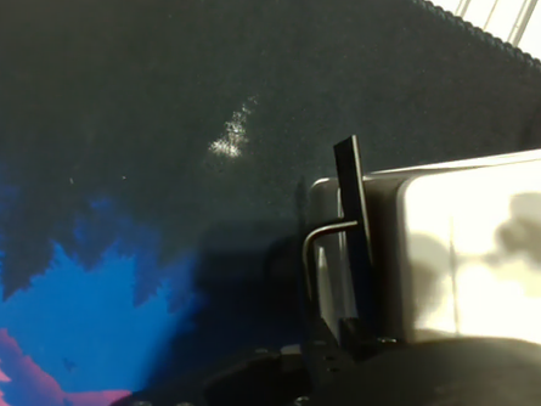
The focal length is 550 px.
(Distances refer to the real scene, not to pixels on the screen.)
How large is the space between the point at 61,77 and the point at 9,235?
0.114 m

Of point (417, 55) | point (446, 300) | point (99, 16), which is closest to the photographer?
point (446, 300)

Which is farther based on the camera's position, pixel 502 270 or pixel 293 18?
pixel 293 18

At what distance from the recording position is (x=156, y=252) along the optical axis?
15.06 inches

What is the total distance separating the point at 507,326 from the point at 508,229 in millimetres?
35

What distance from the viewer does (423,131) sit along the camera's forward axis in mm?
399

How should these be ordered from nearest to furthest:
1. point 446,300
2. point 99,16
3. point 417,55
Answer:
point 446,300 → point 99,16 → point 417,55

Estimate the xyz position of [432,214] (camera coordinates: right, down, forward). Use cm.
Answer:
(5.7, 0.4, 19.9)

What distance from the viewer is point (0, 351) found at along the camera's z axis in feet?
1.223

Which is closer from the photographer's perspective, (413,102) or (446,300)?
(446,300)

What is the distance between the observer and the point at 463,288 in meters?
0.201

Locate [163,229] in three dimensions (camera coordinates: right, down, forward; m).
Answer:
(-0.075, 0.018, 0.382)

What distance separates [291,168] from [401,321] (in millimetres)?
201

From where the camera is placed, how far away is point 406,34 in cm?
39.5

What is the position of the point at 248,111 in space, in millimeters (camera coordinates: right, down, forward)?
(-15, -64, 385)

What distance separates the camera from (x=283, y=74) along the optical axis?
1.268ft

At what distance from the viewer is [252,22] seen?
38.3 cm

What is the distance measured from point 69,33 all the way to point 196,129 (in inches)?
4.21

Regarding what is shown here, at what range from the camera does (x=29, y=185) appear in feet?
1.218

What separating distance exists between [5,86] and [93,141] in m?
0.068

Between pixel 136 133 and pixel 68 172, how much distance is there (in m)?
0.054

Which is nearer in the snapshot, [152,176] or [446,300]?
[446,300]

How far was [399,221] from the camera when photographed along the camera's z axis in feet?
0.658
